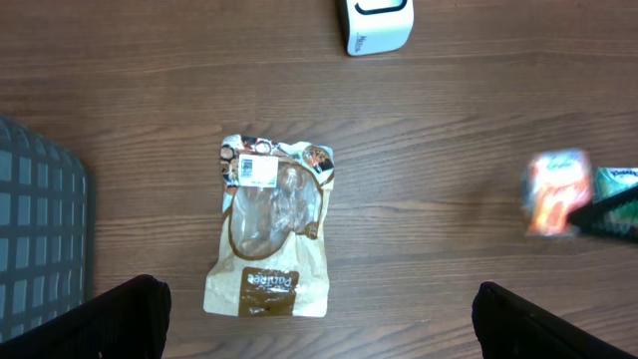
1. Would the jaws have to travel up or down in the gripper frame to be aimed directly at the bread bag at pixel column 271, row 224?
down
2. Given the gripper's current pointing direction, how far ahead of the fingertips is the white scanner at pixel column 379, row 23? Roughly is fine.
40 cm
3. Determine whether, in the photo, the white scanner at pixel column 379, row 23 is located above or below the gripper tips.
above
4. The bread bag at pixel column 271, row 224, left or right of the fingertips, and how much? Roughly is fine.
6 cm to the left
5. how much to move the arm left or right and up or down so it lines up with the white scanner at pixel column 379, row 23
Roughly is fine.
8 cm to the right, 7 cm up
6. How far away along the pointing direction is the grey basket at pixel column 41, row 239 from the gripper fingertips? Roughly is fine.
18 cm
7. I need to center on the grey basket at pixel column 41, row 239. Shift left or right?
left
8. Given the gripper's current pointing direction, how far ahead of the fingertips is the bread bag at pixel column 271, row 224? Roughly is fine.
28 cm
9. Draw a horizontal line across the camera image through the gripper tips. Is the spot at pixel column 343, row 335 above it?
no
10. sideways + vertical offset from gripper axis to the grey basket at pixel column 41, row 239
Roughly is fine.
27 cm to the left, 11 cm down
